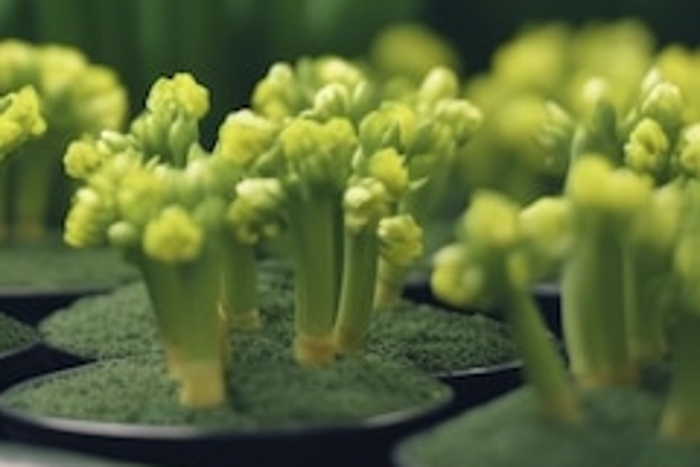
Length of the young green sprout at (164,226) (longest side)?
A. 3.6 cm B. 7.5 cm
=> B
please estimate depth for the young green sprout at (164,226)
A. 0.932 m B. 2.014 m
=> A
